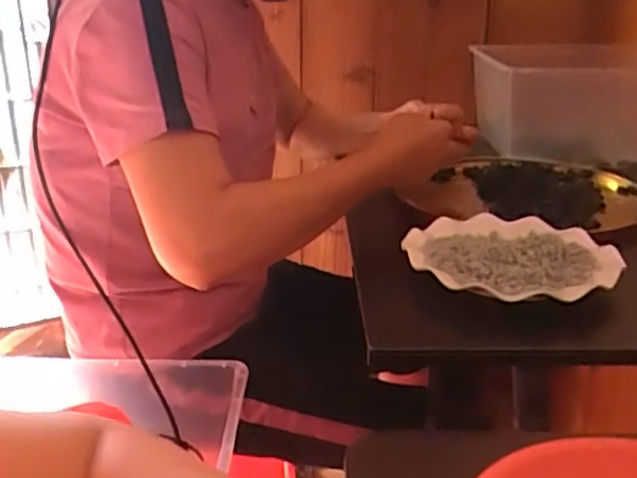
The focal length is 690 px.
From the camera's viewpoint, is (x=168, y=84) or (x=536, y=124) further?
(x=536, y=124)

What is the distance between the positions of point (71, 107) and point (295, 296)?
500 millimetres

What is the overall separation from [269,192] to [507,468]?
37.0 cm

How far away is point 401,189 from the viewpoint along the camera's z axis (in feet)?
2.766

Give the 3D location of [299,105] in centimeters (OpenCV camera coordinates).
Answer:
(-3.0, -20.6, 106.0)

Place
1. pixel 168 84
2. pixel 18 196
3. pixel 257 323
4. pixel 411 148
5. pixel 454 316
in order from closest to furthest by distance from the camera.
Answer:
pixel 454 316 < pixel 168 84 < pixel 411 148 < pixel 257 323 < pixel 18 196

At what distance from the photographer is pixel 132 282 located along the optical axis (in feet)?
2.702

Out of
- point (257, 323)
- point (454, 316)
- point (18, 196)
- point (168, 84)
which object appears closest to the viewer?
point (454, 316)

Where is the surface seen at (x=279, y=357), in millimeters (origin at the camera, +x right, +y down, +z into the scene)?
(-58, 177, 1019)

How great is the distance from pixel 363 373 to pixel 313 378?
7.5 cm

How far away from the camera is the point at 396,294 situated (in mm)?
623

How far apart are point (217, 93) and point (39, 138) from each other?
0.212m

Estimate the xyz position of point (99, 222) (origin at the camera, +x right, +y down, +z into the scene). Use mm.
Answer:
(-256, -19, 791)

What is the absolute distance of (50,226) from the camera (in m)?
0.816

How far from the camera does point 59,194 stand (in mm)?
790

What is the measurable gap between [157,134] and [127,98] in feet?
0.202

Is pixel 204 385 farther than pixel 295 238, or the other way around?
pixel 204 385

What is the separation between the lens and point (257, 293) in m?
0.914

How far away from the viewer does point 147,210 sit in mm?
648

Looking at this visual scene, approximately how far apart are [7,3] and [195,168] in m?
1.056

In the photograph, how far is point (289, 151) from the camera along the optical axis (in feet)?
3.785

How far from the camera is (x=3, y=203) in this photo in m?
1.605

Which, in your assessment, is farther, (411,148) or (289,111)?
(289,111)
